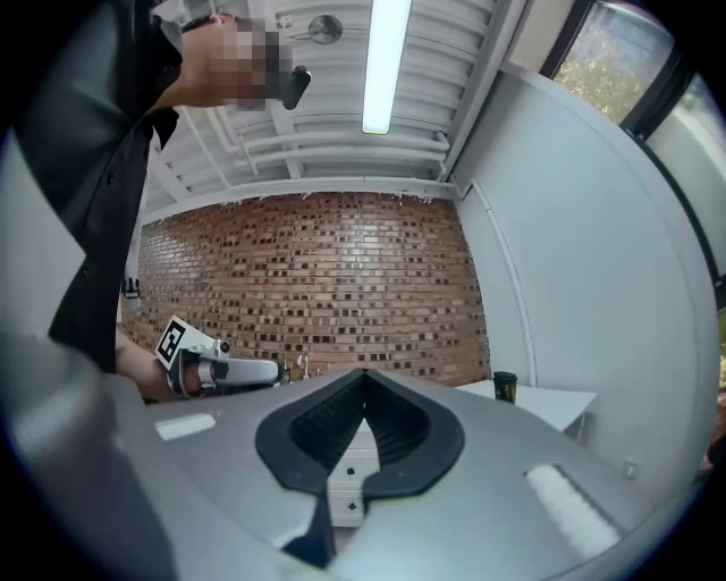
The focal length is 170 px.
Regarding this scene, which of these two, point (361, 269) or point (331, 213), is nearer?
point (361, 269)

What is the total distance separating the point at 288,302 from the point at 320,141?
1436 mm

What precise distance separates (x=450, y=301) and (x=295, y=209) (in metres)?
1.544

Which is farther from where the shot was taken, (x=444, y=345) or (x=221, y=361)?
(x=444, y=345)

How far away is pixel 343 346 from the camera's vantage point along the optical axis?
108.9cm

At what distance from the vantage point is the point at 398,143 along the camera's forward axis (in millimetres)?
1256

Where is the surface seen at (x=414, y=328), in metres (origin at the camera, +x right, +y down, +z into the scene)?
(0.328, 0.301, 1.153)

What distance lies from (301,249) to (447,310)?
122.3 cm

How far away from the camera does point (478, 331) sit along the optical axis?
1.167 metres

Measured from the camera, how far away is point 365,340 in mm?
1109

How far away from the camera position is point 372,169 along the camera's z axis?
1.733 metres

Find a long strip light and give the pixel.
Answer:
(383, 64)

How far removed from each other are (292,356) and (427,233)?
143.5cm

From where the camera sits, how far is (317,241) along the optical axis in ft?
4.376

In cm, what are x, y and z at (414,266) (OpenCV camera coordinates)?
(36.8, -14.9, 131.1)

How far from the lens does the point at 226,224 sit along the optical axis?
4.461 feet

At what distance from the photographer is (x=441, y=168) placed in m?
1.336

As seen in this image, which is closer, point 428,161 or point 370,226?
point 370,226
